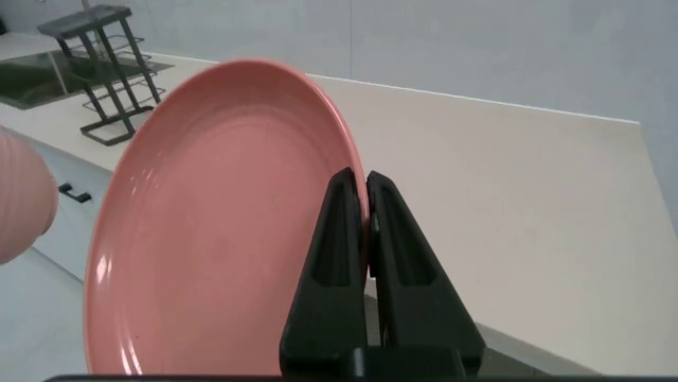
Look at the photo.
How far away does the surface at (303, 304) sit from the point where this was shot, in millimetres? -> 73 millimetres, roughly.
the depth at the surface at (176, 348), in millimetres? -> 159 millimetres, roughly.
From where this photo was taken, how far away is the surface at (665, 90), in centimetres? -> It's about 61.0 centimetres away.
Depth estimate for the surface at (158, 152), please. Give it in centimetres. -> Roughly 18.5 centimetres from the viewpoint.
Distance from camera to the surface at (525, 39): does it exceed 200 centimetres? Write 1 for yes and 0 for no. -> 0
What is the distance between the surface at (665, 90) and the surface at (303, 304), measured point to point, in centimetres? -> Around 82.9 centimetres, point to point.
